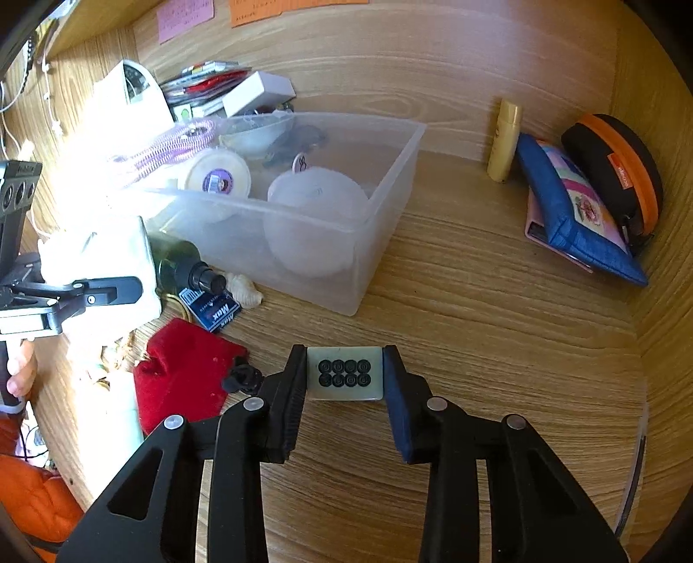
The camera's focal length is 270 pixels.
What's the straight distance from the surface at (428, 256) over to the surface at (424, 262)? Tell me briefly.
About 0.8cm.
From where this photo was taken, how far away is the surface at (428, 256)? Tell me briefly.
Looks like 18.7cm.
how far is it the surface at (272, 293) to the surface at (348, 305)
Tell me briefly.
Around 5.6cm, point to point.
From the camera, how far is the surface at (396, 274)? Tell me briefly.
Maybe 17.8cm.
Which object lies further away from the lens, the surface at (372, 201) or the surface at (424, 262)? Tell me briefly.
The surface at (424, 262).
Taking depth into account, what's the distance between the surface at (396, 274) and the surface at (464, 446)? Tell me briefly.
About 13.3cm.
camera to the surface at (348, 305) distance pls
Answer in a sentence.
I'd say 15.0cm.
